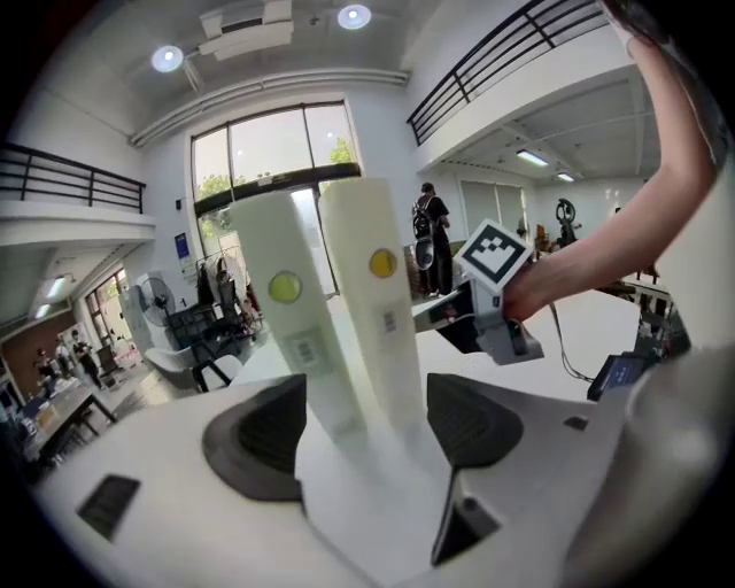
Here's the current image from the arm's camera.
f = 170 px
Operator: Report the depth value at point <436, 180>.
Robot: About 11.0 ft
Operator: Camera distance of point <357, 422>?
Robot: About 0.7 ft
Operator: From this vantage point, how far off is point <494, 380>?
Robot: About 0.8 ft
Operator: How far from point <466, 233> is point <319, 191>?
Robot: About 11.6 ft
Operator: Find the depth of point <236, 284>.
Robot: About 8.2 ft
